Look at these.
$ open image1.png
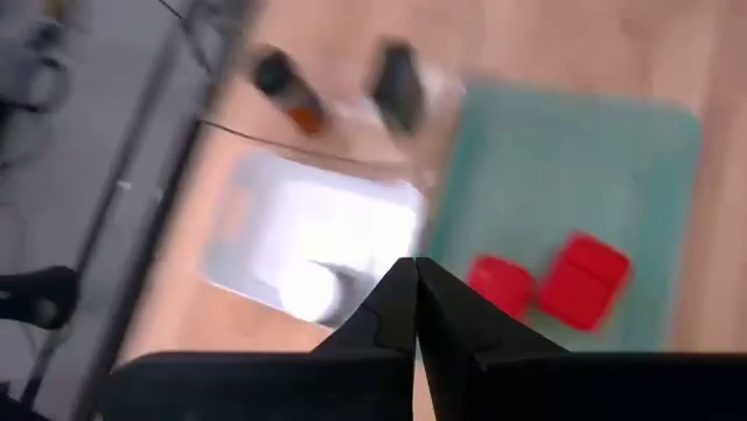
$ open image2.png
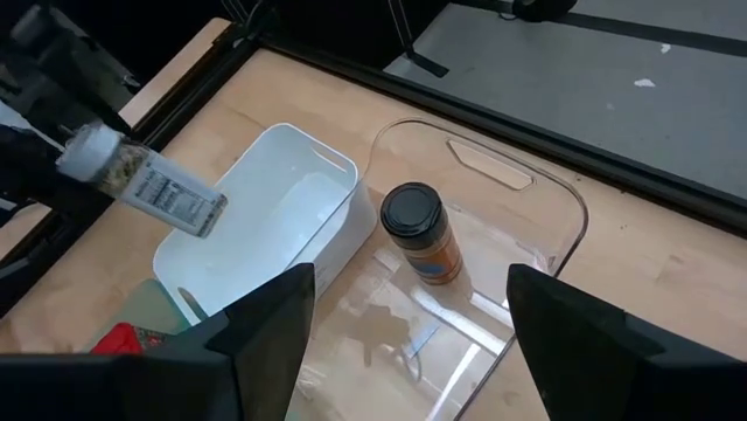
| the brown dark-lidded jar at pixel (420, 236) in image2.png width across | 4.0cm |
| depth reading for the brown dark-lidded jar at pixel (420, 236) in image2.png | 26.0cm |
